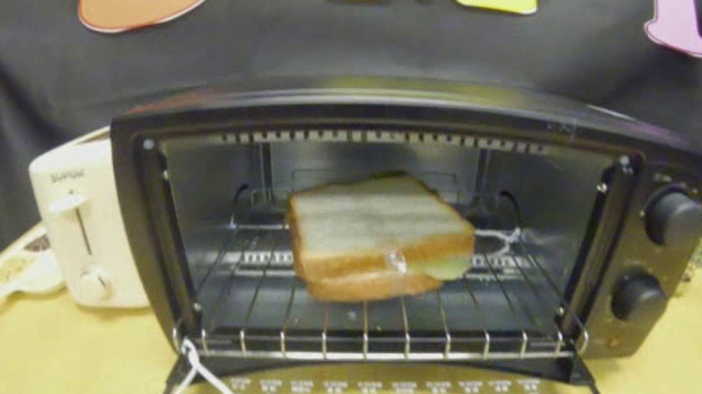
Please report the distance between the lens and the point at (493, 138). [millimetres] Answer in JSON.
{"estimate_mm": 195}

The small dish located at (20, 271) vs the point at (285, 43): is the first one farther from the camera? Answer in JSON.
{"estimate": false}

What's nearer the camera in this picture, the point at (506, 68) or the point at (87, 305)? Answer in JSON.
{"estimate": "point at (87, 305)"}

So how far away from us is the point at (475, 389) in this picture? [millimetres] Answer in JSON.
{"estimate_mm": 245}

Order the point at (540, 42) and the point at (518, 202) by distance to the camera: which is closest? Answer in JSON.
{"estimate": "point at (518, 202)"}

For the log: distance between the point at (518, 202) and the small dish located at (20, 271)? [millimetres] Answer in JSON.
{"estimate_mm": 523}

